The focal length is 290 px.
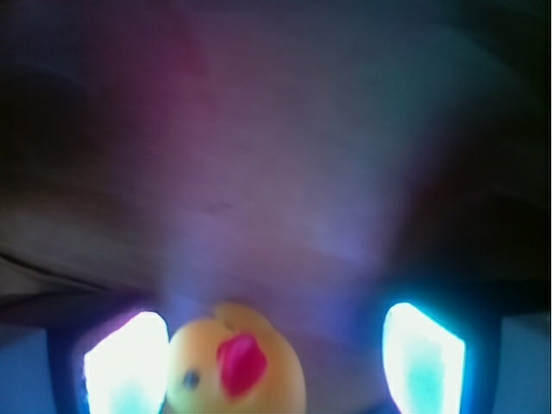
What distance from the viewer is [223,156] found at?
0.074m
